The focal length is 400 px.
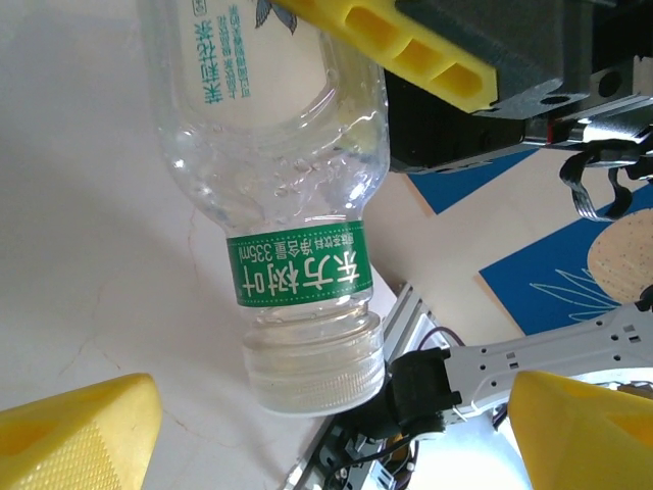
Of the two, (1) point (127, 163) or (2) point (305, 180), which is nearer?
(2) point (305, 180)

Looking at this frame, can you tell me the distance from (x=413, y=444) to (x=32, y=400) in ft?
1.47

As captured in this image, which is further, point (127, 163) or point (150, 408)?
point (127, 163)

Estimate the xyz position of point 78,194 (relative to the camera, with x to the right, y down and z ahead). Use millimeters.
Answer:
(-252, -51, 402)

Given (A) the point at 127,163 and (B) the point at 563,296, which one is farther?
(B) the point at 563,296

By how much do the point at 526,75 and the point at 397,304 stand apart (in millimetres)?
654

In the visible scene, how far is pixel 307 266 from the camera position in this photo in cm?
9.9

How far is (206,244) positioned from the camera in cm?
48.3

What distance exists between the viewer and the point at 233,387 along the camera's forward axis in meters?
0.41

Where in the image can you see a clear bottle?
(277, 153)

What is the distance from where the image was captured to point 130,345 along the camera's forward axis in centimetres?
36.4

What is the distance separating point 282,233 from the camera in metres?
0.10

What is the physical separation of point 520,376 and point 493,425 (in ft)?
2.47

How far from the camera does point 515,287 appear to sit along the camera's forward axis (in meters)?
0.69

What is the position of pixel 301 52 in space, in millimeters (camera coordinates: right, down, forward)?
(-6, -43, 90)

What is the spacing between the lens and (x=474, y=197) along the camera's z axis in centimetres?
66.5

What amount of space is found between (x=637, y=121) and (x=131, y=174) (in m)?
0.47

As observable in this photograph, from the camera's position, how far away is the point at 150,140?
504mm
